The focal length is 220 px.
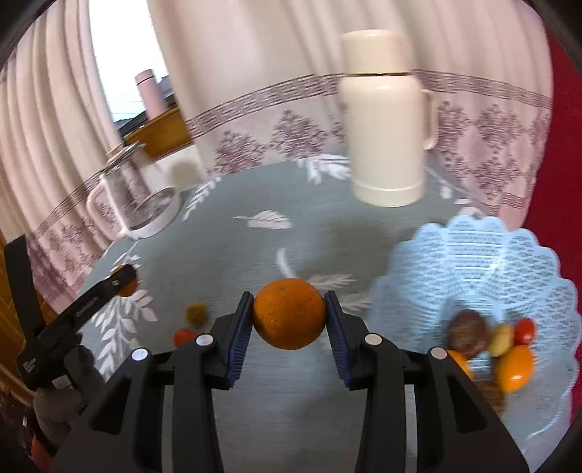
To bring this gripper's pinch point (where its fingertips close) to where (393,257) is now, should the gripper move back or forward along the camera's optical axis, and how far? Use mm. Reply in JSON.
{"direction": "forward", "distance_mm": 38}

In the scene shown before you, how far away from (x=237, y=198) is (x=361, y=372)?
39.4 centimetres

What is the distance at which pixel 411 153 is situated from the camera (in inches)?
9.82

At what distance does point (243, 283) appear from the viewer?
10.20 inches

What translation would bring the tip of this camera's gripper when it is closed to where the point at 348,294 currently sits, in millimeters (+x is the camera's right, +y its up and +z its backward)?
(58, -17, -84)

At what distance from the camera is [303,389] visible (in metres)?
0.155

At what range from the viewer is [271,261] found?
0.897ft

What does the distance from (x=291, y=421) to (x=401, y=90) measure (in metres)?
0.354

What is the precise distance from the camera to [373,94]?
21.2cm

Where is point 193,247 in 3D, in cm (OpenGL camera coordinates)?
(-15.5, -1.2, -33.9)

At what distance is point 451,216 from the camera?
0.243m

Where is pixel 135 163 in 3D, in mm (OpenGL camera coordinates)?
(-318, 158, -362)

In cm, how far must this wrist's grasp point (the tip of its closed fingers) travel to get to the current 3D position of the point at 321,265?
12.5

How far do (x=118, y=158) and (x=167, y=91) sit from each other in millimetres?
358

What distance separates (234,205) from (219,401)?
0.320 metres

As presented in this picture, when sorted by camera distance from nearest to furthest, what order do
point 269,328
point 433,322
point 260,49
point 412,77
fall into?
1. point 269,328
2. point 433,322
3. point 412,77
4. point 260,49

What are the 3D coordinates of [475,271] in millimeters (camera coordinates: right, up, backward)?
(190, -31, -167)

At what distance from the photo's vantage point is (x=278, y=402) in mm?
150

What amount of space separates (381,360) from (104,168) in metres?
0.513

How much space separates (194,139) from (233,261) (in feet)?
1.166

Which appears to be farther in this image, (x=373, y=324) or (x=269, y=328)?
(x=373, y=324)

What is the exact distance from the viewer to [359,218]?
29.5 cm

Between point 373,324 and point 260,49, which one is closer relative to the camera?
point 373,324

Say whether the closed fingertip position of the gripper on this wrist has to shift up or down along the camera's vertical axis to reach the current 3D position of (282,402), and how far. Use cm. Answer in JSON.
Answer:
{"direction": "down", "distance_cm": 9.8}

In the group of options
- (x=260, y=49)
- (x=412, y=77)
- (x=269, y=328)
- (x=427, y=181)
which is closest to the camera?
(x=269, y=328)

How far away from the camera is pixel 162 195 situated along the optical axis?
1.466 ft

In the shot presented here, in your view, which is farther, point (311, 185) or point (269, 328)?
point (311, 185)
